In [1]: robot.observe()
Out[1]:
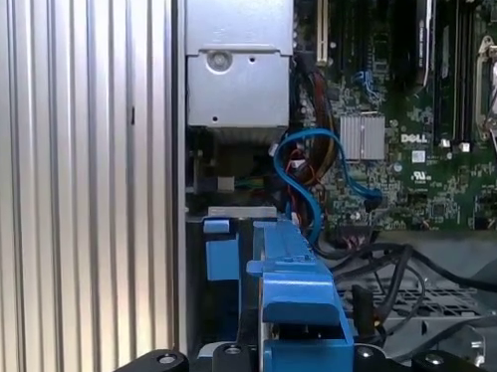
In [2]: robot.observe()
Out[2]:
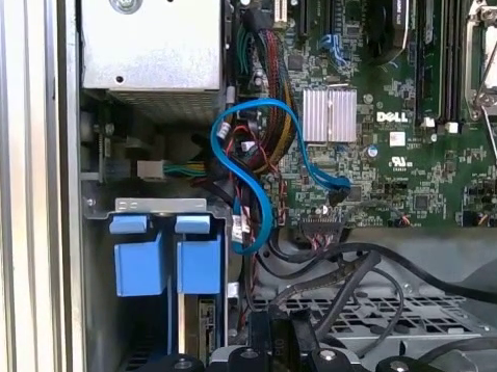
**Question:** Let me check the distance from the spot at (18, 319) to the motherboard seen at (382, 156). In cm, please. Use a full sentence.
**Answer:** From the spot at (18, 319) to the motherboard seen at (382, 156) it is 33.8 cm.

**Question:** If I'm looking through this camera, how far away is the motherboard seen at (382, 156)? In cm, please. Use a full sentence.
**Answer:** The motherboard seen at (382, 156) is at a depth of 34.6 cm.

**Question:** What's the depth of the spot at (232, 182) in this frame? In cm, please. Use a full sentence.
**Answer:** Looking through the camera, the spot at (232, 182) is about 28.5 cm away.

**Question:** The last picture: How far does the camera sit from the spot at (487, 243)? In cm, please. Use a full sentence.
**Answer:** The spot at (487, 243) lies at roughly 36.8 cm from the camera.

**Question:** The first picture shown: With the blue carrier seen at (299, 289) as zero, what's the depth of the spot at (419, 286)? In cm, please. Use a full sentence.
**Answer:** Taking the blue carrier seen at (299, 289) as the reference, the spot at (419, 286) is farther away by 30.2 cm.

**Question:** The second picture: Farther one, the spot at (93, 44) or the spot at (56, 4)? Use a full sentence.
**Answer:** When the spot at (93, 44) and the spot at (56, 4) are compared by camera distance, the farther is the spot at (56, 4).

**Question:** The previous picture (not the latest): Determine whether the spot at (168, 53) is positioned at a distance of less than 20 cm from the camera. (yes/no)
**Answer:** No.

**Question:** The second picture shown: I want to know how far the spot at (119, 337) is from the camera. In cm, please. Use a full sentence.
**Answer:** The spot at (119, 337) is at a depth of 26.0 cm.

